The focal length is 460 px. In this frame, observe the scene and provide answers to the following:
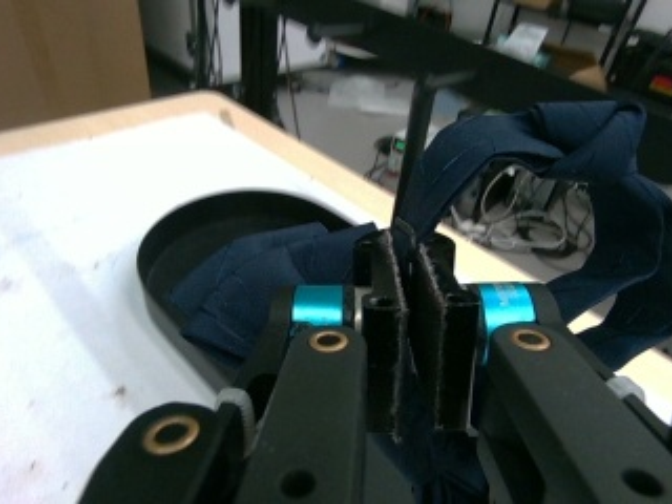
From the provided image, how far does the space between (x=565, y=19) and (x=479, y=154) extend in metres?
3.080

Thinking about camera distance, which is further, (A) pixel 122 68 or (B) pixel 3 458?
(A) pixel 122 68

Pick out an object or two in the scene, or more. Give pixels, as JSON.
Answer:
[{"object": "dark blue cloth", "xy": [641, 240]}]

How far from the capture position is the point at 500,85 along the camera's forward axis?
0.186 m

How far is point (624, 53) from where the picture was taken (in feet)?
7.317

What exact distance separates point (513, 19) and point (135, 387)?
318.3cm

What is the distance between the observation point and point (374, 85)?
8.896 ft

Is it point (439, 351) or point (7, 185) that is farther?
point (7, 185)

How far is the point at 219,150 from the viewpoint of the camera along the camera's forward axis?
49.9cm

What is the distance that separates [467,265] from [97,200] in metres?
0.327

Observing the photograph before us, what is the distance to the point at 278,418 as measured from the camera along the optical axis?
0.054m

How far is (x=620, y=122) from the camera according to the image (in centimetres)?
9.5

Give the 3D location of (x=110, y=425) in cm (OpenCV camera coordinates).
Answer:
(-12.0, 9.2, 24.5)

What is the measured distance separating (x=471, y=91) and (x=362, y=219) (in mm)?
246

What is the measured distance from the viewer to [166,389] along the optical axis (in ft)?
0.868

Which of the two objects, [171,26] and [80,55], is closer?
[80,55]

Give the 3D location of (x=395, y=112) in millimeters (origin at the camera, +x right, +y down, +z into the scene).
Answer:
(324, -748, 2432)

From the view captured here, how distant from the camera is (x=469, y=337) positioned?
78mm
